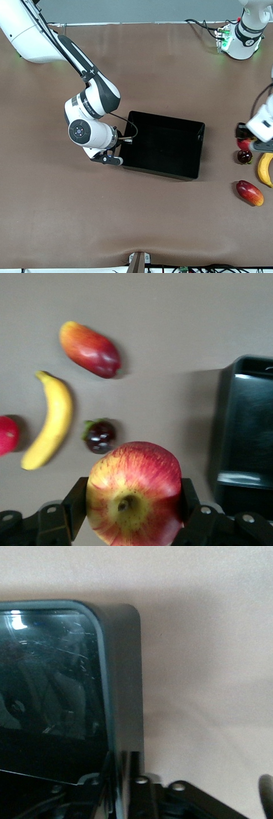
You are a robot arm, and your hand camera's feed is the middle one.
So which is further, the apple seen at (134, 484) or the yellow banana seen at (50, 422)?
The yellow banana

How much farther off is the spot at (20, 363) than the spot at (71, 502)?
30.7 centimeters

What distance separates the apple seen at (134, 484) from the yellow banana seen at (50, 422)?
31.0 centimeters

